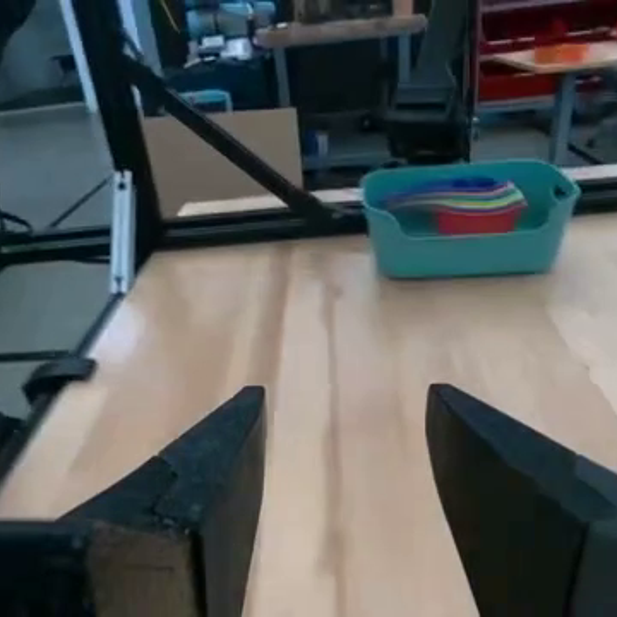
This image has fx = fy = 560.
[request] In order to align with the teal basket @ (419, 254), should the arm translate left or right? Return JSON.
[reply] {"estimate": "right"}
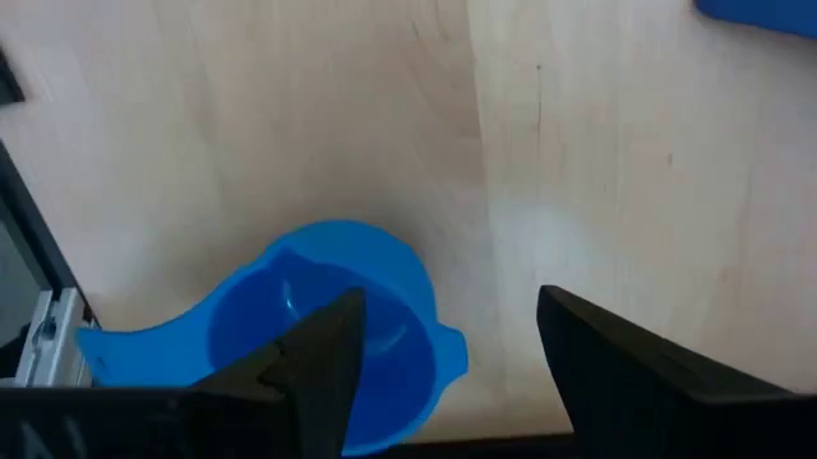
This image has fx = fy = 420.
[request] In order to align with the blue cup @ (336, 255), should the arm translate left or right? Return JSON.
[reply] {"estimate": "left"}
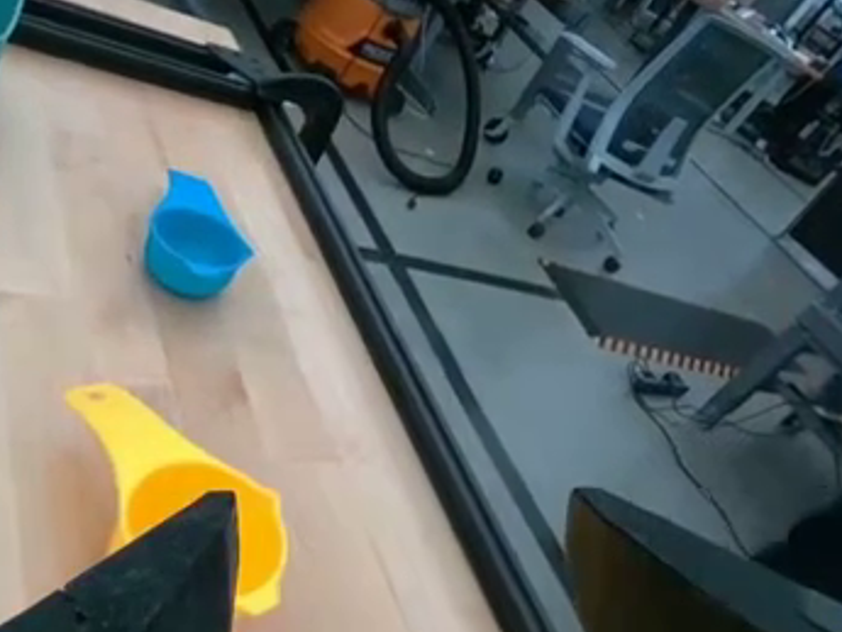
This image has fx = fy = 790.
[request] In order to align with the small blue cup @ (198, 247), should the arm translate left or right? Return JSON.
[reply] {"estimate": "left"}
